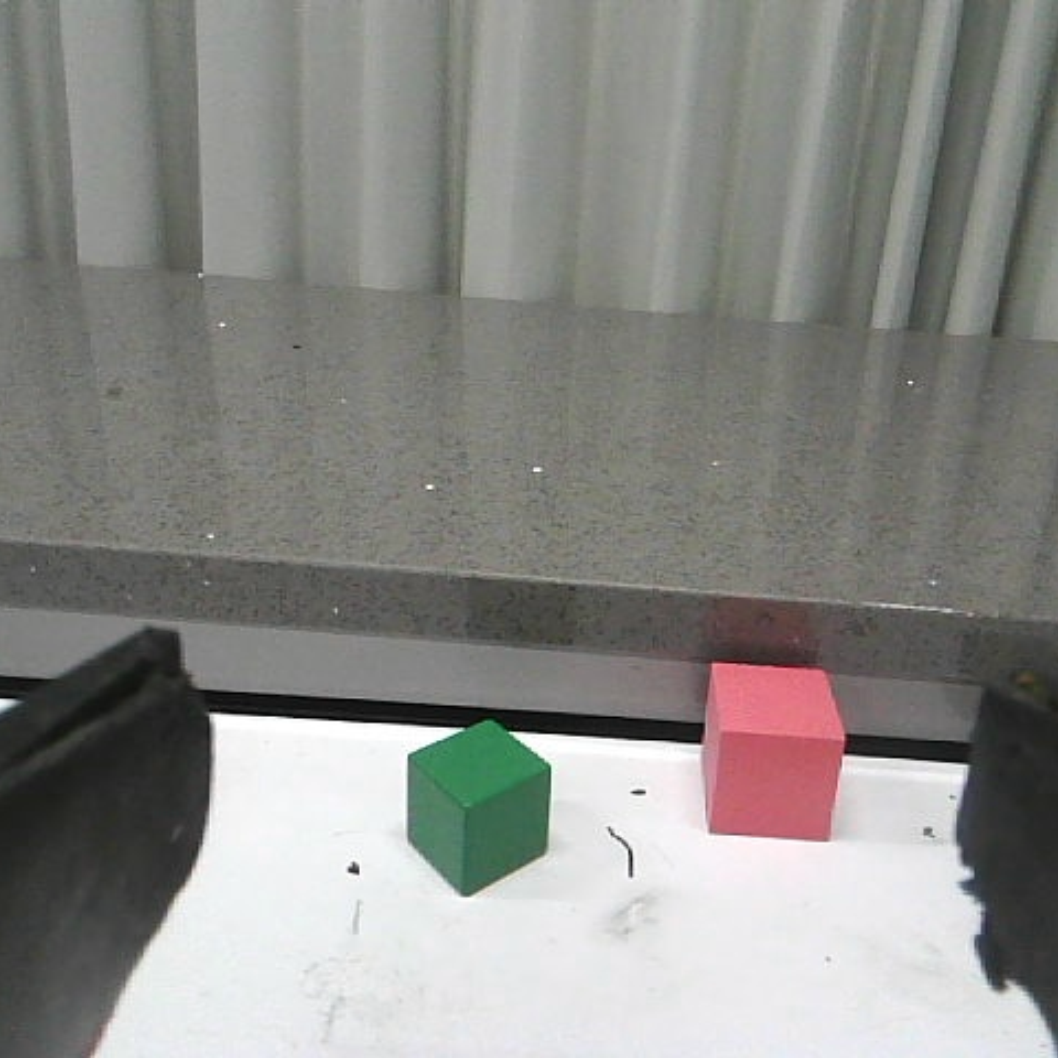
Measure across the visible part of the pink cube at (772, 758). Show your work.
Physical span ~ 8.1 cm
Opposite edges: (767, 836), (778, 669)
Apparent span = sqrt((778 - 767)**2 + (836 - 669)**2) = 167 px
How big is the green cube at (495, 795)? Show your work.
Physical span ~ 7.5 cm
Opposite edges: (409, 839), (549, 769)
Apparent span = sqrt((549 - 409)**2 + (839 - 769)**2) = 157 px
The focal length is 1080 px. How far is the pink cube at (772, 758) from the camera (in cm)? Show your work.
Distance = focal length * physical span / apparent span = 1080 * 8.1 / 167 = 52.4 cm
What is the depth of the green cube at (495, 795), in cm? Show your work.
Distance = focal length * physical span / apparent span = 1080 * 7.5 / 157 = 51.6 cm
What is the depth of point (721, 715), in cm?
51.8
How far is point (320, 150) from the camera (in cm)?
111.5
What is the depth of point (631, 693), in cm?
58.9
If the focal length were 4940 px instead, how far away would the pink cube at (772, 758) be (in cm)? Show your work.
Distance = focal length * physical span / apparent span = 4940 * 8.1 / 167 = 239.6 cm
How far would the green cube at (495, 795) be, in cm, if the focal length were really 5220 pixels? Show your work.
Distance = focal length * physical span / apparent span = 5220 * 7.5 / 157 = 249.4 cm
